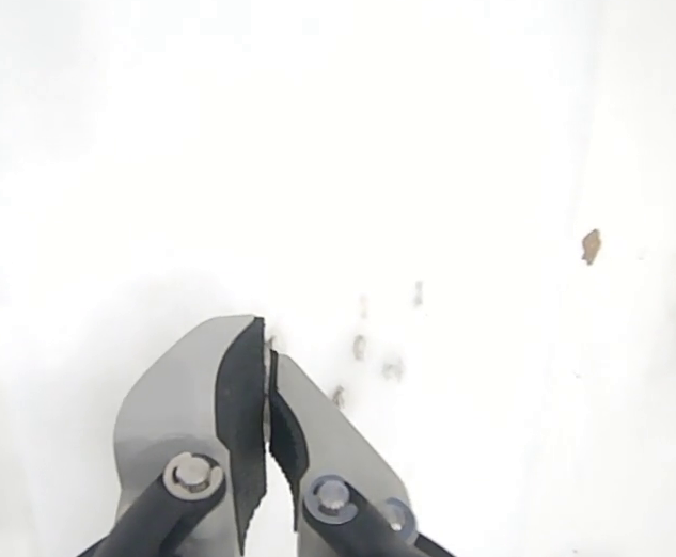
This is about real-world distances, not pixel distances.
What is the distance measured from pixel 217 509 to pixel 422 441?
0.448ft

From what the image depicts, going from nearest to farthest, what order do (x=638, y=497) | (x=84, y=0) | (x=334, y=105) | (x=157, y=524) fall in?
1. (x=157, y=524)
2. (x=84, y=0)
3. (x=334, y=105)
4. (x=638, y=497)

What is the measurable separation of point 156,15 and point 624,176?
0.190m

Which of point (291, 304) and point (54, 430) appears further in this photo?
point (291, 304)

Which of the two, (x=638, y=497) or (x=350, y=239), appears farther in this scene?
(x=638, y=497)

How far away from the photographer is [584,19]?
204 mm

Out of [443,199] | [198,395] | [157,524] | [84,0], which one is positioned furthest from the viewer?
[443,199]

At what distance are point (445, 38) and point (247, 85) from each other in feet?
0.226

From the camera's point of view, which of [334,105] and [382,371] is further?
[382,371]

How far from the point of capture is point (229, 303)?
155mm

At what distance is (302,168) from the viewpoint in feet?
0.525

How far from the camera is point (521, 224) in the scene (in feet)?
0.677

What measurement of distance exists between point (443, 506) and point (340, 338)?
0.099 m

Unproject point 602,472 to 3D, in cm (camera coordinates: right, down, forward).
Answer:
(13.8, 10.0, 26.4)

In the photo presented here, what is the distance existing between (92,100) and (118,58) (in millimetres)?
12

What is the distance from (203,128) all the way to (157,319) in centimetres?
5.5

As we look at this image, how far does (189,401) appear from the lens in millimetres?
99

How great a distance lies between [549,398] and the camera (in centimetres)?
23.3

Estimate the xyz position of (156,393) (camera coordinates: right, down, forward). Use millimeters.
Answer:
(-37, 23, 100)

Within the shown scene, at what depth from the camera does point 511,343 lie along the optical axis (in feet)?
0.706

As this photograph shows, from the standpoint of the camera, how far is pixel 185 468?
0.274ft

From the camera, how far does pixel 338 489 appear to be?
0.085m

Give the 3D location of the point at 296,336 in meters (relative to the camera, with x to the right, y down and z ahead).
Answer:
(-0.014, 0.019, 0.167)
